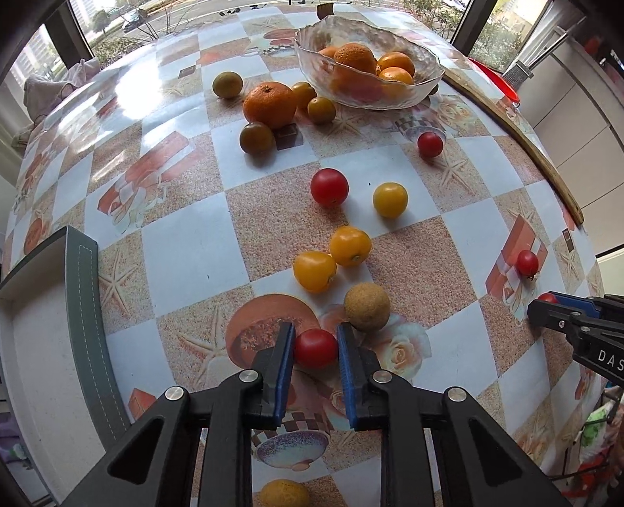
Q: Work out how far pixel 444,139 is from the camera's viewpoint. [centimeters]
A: 17.6 cm
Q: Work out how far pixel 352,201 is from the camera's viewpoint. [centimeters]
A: 15.1 cm
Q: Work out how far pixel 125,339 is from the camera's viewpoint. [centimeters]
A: 11.8 cm
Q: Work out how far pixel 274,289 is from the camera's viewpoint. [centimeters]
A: 13.3 cm
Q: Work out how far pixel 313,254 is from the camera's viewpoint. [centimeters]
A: 12.5 cm
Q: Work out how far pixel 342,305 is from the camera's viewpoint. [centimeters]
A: 13.2 cm
